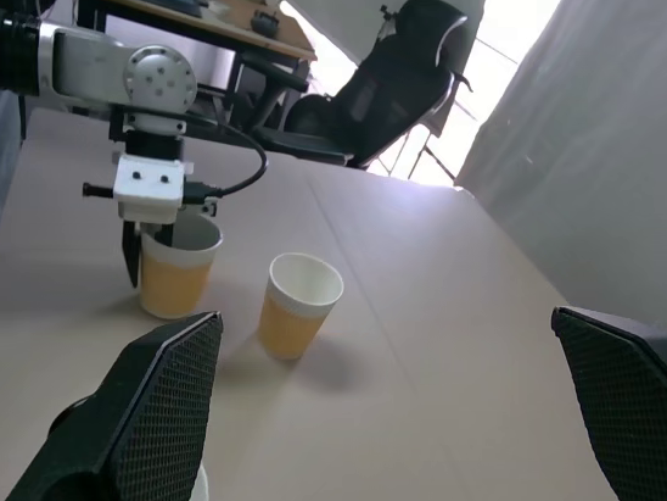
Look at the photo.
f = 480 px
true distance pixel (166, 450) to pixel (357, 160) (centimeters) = 116
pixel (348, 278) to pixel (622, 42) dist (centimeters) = 71
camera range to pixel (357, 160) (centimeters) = 120
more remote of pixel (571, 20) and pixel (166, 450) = pixel (571, 20)
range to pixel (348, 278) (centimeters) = 60
